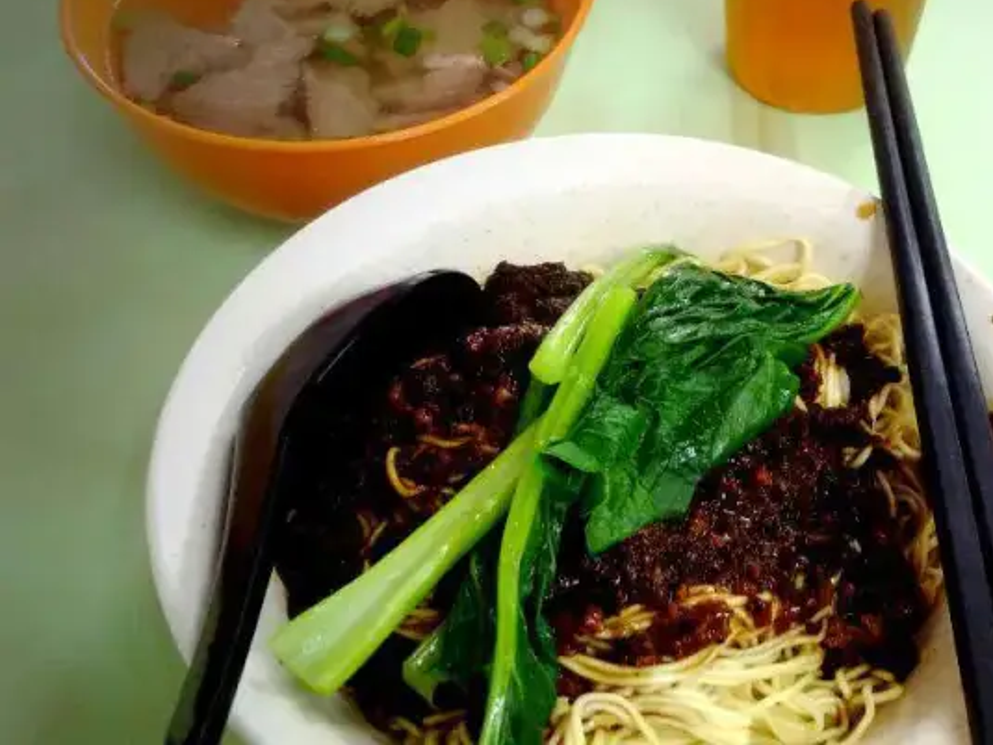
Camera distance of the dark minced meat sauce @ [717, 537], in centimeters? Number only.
31.7
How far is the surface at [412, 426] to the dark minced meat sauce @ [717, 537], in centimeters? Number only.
6.9
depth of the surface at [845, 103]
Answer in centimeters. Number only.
44.6
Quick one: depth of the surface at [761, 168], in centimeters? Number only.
36.9
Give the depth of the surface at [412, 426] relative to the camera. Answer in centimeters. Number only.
33.9
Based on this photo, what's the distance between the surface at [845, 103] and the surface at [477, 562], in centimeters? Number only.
19.3
